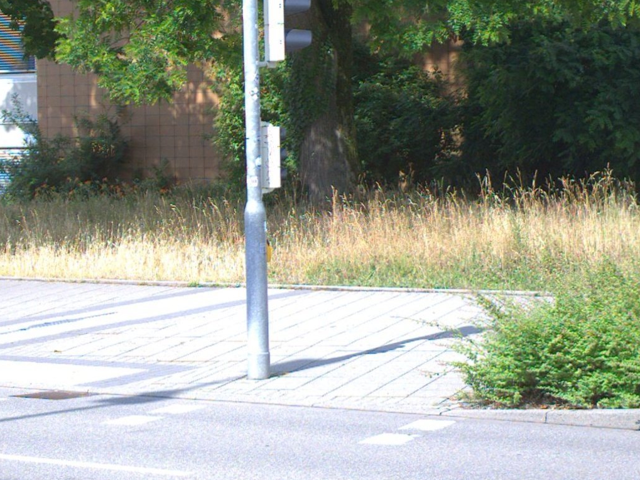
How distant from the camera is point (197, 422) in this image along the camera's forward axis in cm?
1378

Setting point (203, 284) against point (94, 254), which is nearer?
point (203, 284)

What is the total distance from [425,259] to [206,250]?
11.6 feet

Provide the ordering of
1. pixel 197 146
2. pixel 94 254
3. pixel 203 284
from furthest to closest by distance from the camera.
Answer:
pixel 197 146, pixel 94 254, pixel 203 284

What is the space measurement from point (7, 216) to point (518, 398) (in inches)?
784

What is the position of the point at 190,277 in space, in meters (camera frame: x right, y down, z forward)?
(-1.45, 0.42, 24.11)

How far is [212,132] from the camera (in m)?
40.6

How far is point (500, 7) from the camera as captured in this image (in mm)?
24842

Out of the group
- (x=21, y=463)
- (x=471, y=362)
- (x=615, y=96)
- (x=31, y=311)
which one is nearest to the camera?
(x=21, y=463)

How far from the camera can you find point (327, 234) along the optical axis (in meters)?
27.0

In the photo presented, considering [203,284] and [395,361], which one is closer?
[395,361]

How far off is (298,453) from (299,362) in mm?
4643

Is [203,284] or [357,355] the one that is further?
[203,284]

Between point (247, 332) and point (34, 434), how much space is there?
225 inches

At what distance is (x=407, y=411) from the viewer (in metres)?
14.1

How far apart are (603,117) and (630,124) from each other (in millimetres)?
520

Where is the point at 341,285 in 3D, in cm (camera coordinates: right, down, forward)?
(22, 47, 2256)

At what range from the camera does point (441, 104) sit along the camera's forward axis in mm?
35559

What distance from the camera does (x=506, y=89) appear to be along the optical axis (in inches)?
1253

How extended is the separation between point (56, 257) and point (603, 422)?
13568 millimetres

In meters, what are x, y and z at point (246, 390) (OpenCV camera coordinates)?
(-0.53, 1.07, 15.43)

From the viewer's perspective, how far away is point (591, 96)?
3180cm

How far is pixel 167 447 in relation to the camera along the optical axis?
494 inches
